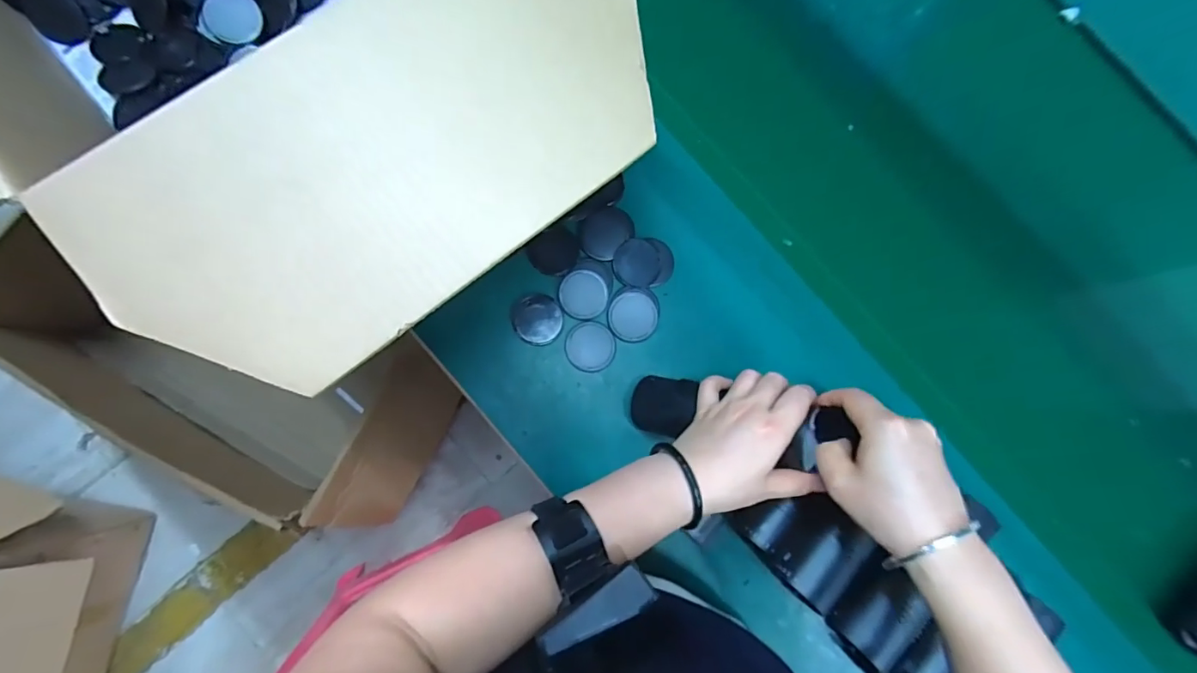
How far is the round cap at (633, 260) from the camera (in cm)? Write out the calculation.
Edges: (636, 238), (636, 287)
Actual span ≈ 5.1 cm
Span in pixels = 287 − 238 = 49 px
Focal length ≈ 500 px
Depth = focal length × actual span / span in pixels = 500 × 5.1 / 49 = 52.0 cm
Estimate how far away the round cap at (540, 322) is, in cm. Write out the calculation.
Edges: (510, 318), (563, 318)
Actual span ≈ 5.4 cm
Span in pixels = 563 − 510 = 53 px
Depth = focal length × actual span / span in pixels = 500 × 5.4 / 53 = 50.9 cm
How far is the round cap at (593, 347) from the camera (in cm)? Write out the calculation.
Edges: (564, 347), (616, 347)
Actual span ≈ 5.3 cm
Span in pixels = 616 − 564 = 52 px
Depth = focal length × actual span / span in pixels = 500 × 5.3 / 52 = 51.0 cm
